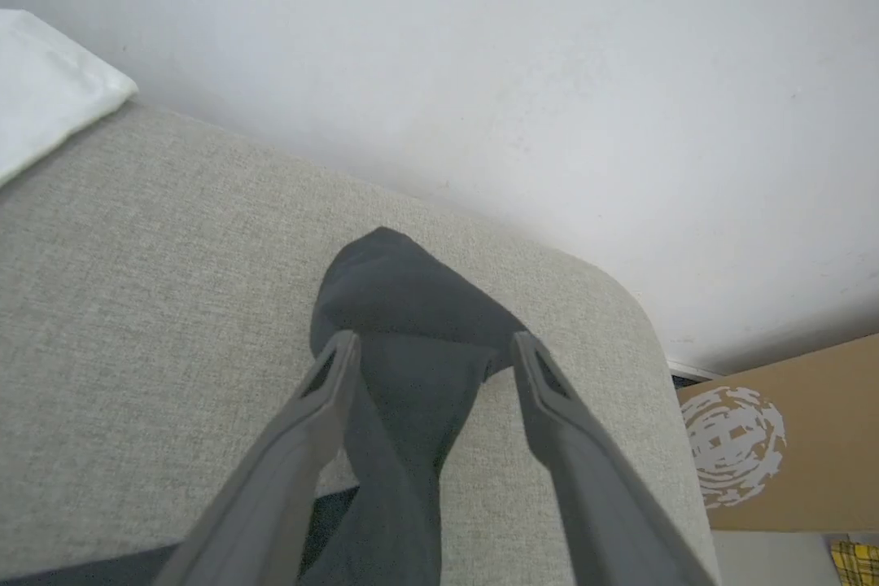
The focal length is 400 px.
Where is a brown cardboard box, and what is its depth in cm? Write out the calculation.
Location: (811, 424)
Edges: (818, 351), (819, 532)
Size in the image = √((819 − 818)² + (532 − 351)²) = 181 px
Real size ≈ 25.3 cm
Distance = focal length × real size ÷ size in the image = 400 × 25.3 ÷ 181 = 55.9 cm
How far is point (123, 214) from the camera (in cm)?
17.1
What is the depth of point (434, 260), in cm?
21.7
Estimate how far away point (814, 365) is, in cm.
56.5
